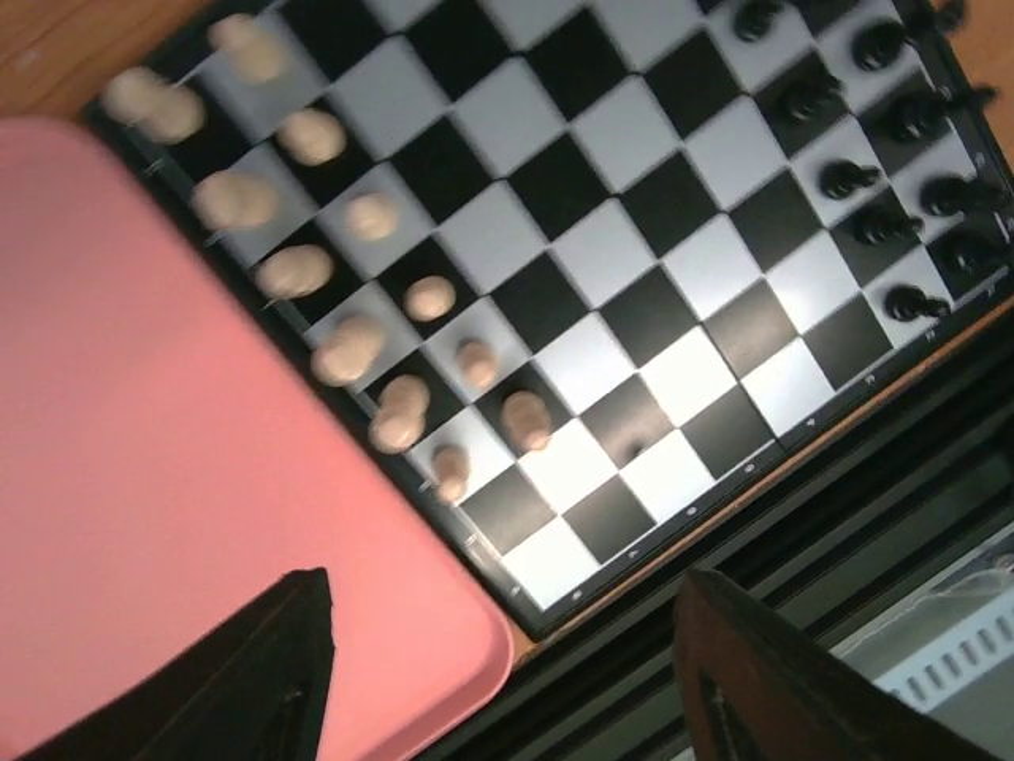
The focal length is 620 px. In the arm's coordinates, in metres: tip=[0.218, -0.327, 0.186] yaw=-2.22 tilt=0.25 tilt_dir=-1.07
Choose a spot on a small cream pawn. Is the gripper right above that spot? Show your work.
Small cream pawn: pixel (346, 355)
Where the gripper would land: (463, 389)
Offset right in the image ≈ -0.042 m
Offset up in the image ≈ 0.019 m
Image right, in the arm's axes = (cos(yaw), sin(yaw)) = (cos(-2.22), sin(-2.22)) = (-0.605, -0.797)
Image up, in the arm's axes = (-sin(yaw), cos(yaw)) = (0.797, -0.605)
Move = offset right × image right + offset up × image up = -0.042 × (-0.605, -0.797) + 0.019 × (0.797, -0.605) = (0.041, 0.022) m
New position = tip + move = (0.218, -0.327) + (0.041, 0.022) = (0.259, -0.305) m
Length of the move = √(0.041² + 0.022²) = 0.047 m
Lined up (within 0.02 m)? 0.047 ≥ 0.02, so no
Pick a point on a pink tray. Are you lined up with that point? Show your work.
Pink tray: pixel (175, 468)
Where the gripper would land: (463, 389)
Offset right in the image ≈ -0.123 m
Offset up in the image ≈ -0.035 m
Image right, in the arm's axes = (cos(yaw), sin(yaw)) = (cos(-2.22), sin(-2.22)) = (-0.605, -0.797)
Image up, in the arm's axes = (-sin(yaw), cos(yaw)) = (0.797, -0.605)
Move = offset right × image right + offset up × image up = -0.123 × (-0.605, -0.797) + (-0.035) × (0.797, -0.605) = (0.047, 0.119) m
New position = tip + move = (0.218, -0.327) + (0.047, 0.119) = (0.265, -0.208) m
Length of the move = √(0.047² + 0.119²) = 0.128 m
Lined up (within 0.02 m)? 0.128 ≥ 0.02, so no
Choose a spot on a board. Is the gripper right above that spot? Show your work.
Board: pixel (593, 162)
Where the gripper would land: (463, 389)
Offset right in the image ≈ 0.050 m
Offset up in the image ≈ 0.088 m
Image right, in the arm's axes = (cos(yaw), sin(yaw)) = (cos(-2.22), sin(-2.22)) = (-0.605, -0.797)
Image up, in the arm's axes = (-sin(yaw), cos(yaw)) = (0.797, -0.605)
Move = offset right × image right + offset up × image up = 0.050 × (-0.605, -0.797) + 0.088 × (0.797, -0.605) = (0.040, -0.093) m
New position = tip + move = (0.218, -0.327) + (0.040, -0.093) = (0.258, -0.420) m
Length of the move = √(0.040² + (-0.093)²) = 0.101 m
Lined up (within 0.02 m)? 0.101 ≥ 0.02, so no
